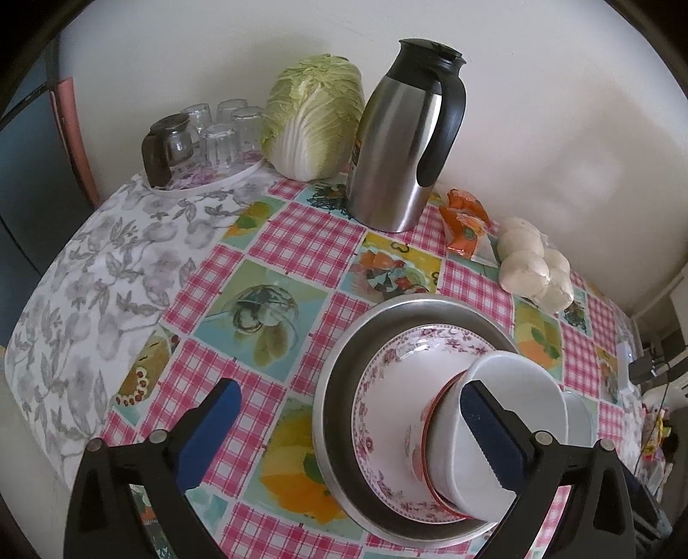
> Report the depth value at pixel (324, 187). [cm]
41.1 cm
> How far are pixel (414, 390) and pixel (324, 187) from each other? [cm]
34.4 cm
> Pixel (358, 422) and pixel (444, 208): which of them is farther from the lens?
pixel (444, 208)
